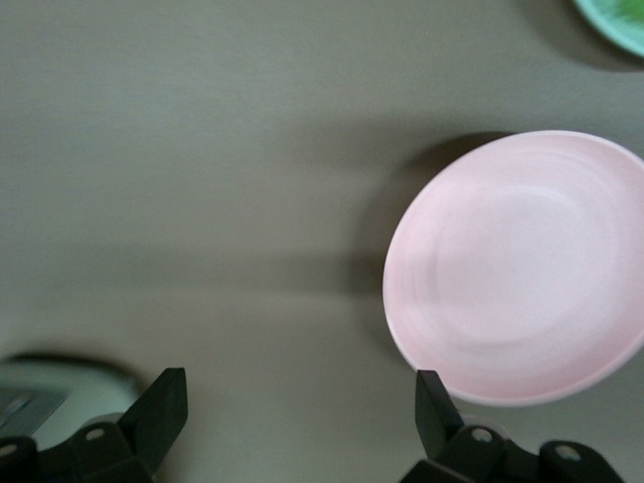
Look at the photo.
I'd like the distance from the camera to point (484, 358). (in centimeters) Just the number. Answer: 29.3
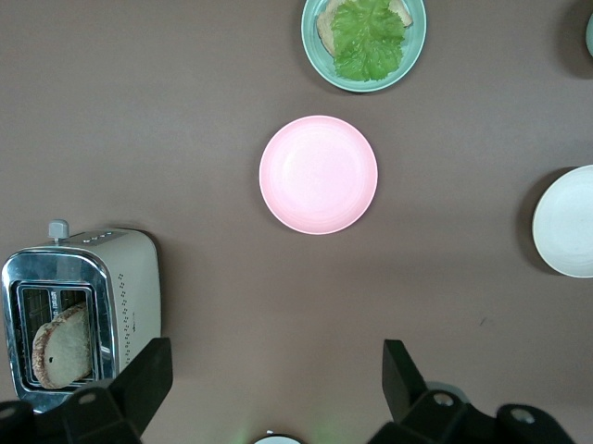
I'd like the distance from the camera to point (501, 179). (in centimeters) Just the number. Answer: 61.0
